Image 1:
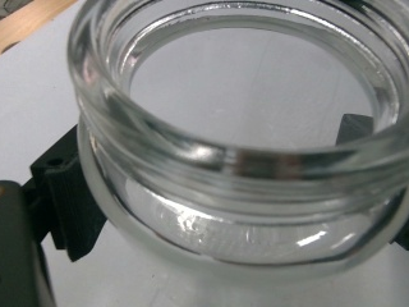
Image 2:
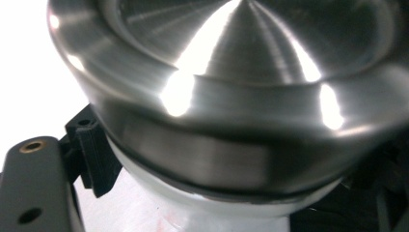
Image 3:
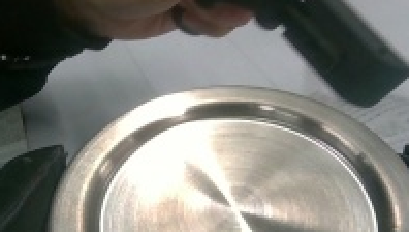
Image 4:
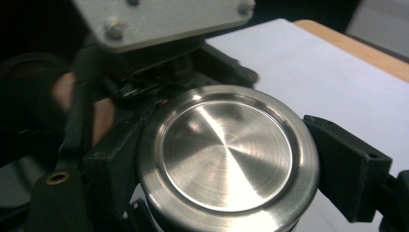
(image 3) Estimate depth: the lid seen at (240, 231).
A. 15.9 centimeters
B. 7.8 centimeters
B
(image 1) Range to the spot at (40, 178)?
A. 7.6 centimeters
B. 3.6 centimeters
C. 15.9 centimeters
A
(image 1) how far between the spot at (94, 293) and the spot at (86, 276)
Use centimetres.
1.3 centimeters
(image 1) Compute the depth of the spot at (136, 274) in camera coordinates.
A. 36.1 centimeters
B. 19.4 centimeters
B
